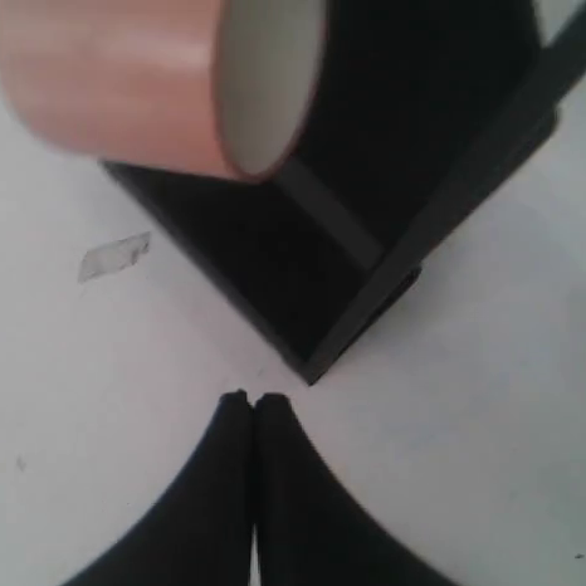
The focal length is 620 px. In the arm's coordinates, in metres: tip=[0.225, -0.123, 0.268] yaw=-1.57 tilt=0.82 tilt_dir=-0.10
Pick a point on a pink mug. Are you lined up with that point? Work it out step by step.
Pink mug: pixel (136, 82)
Going straight down, the gripper lands at: (200, 531)
Gap right in the picture ≈ -0.032 m
Gap up in the picture ≈ 0.108 m
Picture right, in the arm's axes = (cos(yaw), sin(yaw)) = (cos(-1.57), sin(-1.57)) = (0.001, -1.000)
Picture up, in the arm's axes = (-sin(yaw), cos(yaw)) = (1.000, 0.001)
Move = gap right * picture right + gap up * picture up = -0.032 * (0.001, -1.000) + 0.108 * (1.000, 0.001) = (0.108, 0.032) m
New position = tip + move = (0.225, -0.123) + (0.108, 0.032) = (0.333, -0.091) m
Length of the move = sqrt(0.108^2 + 0.032^2) = 0.113 m
Lined up (within 0.02 m)? 0.113 >= 0.02, so no
